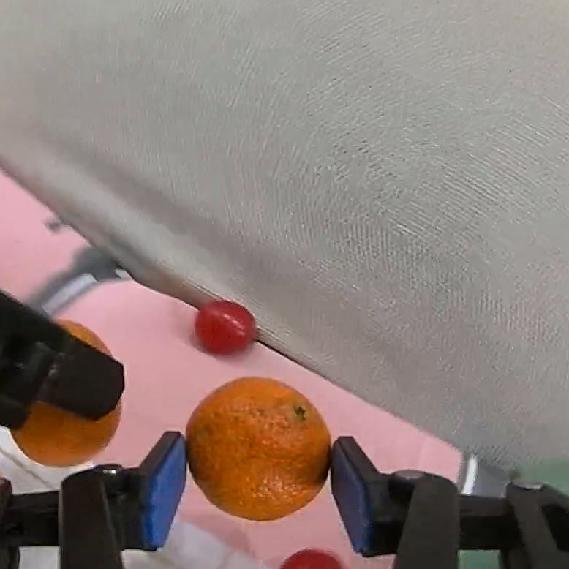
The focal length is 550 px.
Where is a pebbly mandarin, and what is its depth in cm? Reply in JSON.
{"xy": [258, 448], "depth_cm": 13.1}
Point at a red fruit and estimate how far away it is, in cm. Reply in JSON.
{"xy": [309, 563], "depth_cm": 21.2}
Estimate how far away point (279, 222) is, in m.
0.30
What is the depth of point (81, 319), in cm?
28.2
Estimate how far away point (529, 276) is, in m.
0.26
